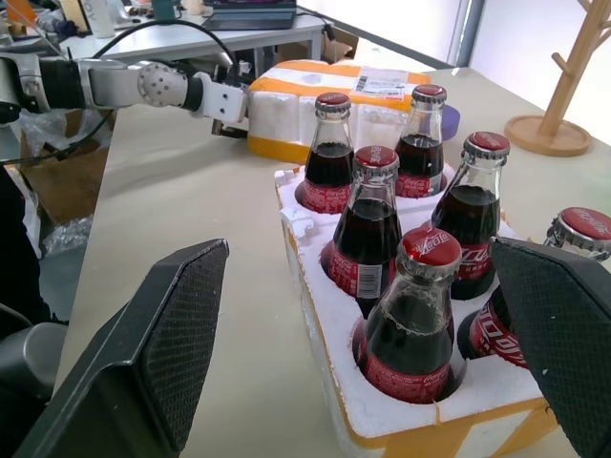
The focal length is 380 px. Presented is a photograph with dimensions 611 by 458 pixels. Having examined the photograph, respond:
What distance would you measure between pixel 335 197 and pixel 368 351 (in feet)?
0.495

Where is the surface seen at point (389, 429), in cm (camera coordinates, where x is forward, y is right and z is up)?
(17.9, 4.2, -9.7)

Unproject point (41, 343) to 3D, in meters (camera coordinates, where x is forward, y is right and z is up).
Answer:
(0.471, -0.328, -0.146)

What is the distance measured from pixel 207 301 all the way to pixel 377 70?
0.575m

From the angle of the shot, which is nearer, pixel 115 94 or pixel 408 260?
pixel 408 260

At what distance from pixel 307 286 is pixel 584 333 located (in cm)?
19.5

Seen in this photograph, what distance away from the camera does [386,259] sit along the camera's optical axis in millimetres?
246

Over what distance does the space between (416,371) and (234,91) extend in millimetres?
448

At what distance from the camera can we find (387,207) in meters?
0.234

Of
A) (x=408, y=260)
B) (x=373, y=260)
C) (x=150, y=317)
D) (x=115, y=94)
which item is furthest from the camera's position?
(x=115, y=94)

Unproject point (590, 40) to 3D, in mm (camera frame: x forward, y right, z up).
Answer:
(546, 421, 274)

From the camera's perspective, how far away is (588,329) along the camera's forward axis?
66 mm

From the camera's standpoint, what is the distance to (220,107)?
52.9 centimetres

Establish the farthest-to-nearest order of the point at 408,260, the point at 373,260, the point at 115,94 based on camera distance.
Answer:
1. the point at 115,94
2. the point at 373,260
3. the point at 408,260

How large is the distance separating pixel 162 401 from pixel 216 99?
1.688 feet

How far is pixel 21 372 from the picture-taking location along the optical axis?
43.7 cm

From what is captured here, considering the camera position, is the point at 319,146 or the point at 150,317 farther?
the point at 319,146

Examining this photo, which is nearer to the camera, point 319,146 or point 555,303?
point 555,303

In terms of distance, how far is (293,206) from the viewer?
1.041ft

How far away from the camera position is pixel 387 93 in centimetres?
50.9

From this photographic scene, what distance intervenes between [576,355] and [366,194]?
0.168 meters

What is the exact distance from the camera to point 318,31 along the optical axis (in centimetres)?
143.5

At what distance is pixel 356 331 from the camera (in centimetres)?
22.6
